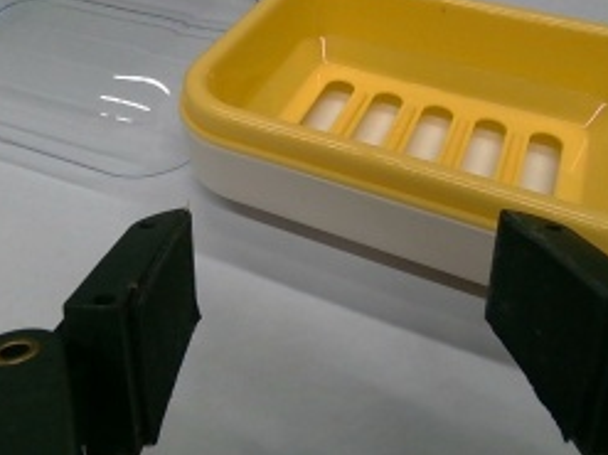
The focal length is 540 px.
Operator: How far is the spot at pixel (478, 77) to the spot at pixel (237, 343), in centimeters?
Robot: 12.1
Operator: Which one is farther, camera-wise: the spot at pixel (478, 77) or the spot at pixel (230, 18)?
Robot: spot at pixel (230, 18)
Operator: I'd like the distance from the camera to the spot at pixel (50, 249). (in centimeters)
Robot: 15.0
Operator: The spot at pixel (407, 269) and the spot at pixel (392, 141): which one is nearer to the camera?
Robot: spot at pixel (407, 269)
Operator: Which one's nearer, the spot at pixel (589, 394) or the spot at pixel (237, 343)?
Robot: spot at pixel (589, 394)
